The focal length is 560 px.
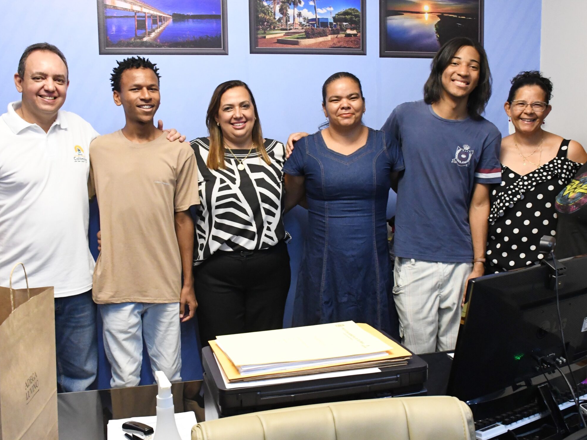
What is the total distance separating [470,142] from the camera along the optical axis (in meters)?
2.32

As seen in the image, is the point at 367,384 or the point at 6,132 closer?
the point at 367,384

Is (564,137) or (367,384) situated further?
(564,137)

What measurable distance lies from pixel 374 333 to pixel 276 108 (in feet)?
5.96

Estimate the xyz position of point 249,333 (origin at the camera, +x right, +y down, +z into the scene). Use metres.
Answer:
(-0.10, 0.27, 1.32)

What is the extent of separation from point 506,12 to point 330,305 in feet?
6.49

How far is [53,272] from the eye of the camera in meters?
2.23

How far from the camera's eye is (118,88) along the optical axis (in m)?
2.41

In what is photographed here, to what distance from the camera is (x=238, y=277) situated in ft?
7.76

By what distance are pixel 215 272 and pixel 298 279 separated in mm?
369

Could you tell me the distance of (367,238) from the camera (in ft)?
7.58

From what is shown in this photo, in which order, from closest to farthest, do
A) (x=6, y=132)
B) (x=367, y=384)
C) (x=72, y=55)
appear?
(x=367, y=384)
(x=6, y=132)
(x=72, y=55)

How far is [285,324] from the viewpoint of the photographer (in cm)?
296

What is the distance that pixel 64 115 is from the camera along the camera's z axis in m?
2.36

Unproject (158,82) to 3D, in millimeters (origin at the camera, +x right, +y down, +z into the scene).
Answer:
(-585, -599, 2461)

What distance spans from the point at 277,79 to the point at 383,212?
96 cm

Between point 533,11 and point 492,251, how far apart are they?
62.7 inches

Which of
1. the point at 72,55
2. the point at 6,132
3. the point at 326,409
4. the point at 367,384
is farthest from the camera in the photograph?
the point at 72,55

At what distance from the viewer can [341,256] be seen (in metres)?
2.31

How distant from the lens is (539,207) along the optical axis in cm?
230

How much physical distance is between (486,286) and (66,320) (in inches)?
72.3

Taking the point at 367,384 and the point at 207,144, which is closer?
the point at 367,384

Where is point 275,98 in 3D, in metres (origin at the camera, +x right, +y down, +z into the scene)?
(-0.09, -0.62, 2.87)
